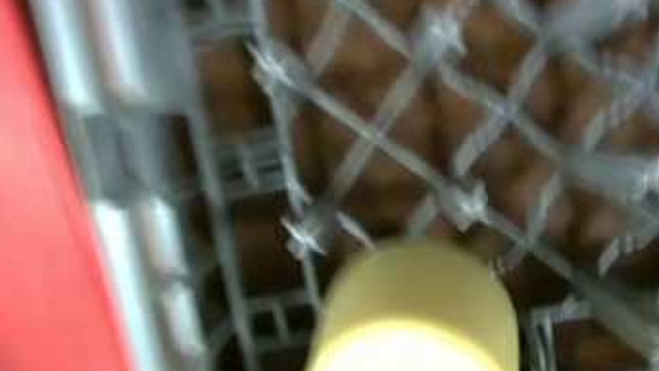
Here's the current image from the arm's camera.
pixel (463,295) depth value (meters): 0.176
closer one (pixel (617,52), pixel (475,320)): pixel (475,320)
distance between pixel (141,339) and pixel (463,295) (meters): 0.100
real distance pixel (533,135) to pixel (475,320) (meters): 0.123
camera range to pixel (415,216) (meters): 0.275
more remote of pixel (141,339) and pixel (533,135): pixel (533,135)
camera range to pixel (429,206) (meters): 0.273
